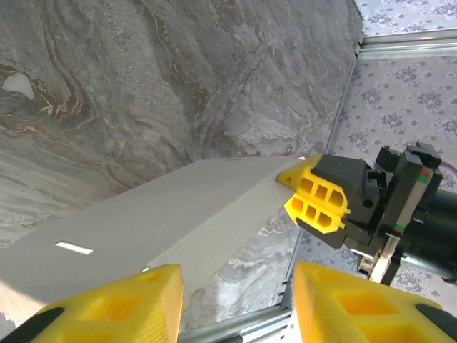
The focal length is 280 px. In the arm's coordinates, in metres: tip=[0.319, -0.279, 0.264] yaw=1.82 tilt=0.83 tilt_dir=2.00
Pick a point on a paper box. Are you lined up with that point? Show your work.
Paper box: pixel (164, 221)
Going straight down, the gripper lands at: (38, 154)
Offset right in the picture ≈ 0.021 m
Offset up in the picture ≈ -0.015 m
Picture right, in the arm's axes = (cos(yaw), sin(yaw)) = (cos(1.82), sin(1.82)) = (-0.247, 0.969)
Picture up, in the arm's axes = (-sin(yaw), cos(yaw)) = (-0.969, -0.247)
Move = offset right · picture right + offset up · picture up = 0.021 · (-0.247, 0.969) + (-0.015) · (-0.969, -0.247) = (0.009, 0.024) m
Goal = tip + move = (0.319, -0.279) + (0.009, 0.024) = (0.328, -0.255) m
Length of the move = √(0.009² + 0.024²) = 0.026 m
Lined up (within 0.02 m)? 0.026 ≥ 0.02, so no
